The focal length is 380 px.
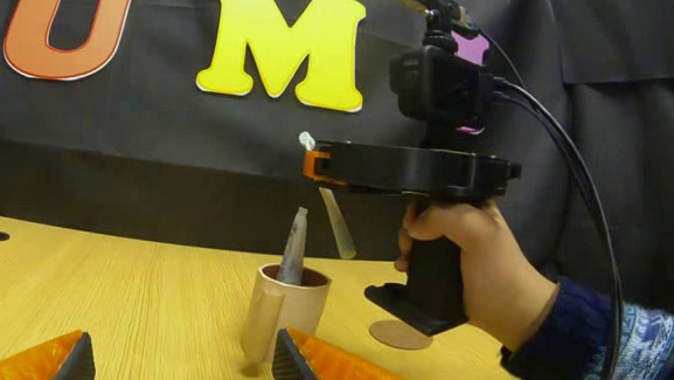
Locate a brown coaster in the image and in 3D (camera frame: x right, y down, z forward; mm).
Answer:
(396, 333), at (91, 203, 451)

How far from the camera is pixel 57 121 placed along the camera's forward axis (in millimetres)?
538

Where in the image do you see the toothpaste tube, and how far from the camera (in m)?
(294,246), 0.344 m

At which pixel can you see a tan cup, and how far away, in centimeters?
(290, 308), 31.5 centimeters

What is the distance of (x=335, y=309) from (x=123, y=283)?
0.29 m

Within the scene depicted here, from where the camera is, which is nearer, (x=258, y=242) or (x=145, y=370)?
(x=145, y=370)

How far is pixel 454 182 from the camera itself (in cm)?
21.4

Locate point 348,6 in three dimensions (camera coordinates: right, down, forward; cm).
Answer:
(6.3, -46.3, 76.7)

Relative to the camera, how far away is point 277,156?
27.79 inches

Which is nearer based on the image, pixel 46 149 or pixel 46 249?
pixel 46 249

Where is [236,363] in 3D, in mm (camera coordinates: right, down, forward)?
(-79, 181, 303)

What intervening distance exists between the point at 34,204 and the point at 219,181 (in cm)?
37.6

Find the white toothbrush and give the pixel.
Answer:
(337, 222)

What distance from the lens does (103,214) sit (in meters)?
0.60

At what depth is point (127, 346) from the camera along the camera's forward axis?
0.27 m

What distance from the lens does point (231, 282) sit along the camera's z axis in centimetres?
52.4

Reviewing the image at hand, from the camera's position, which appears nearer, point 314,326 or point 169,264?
point 314,326

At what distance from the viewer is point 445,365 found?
1.256 ft

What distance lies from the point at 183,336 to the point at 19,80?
2.108 feet

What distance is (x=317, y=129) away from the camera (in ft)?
2.43

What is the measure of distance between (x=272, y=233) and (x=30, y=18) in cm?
73.2
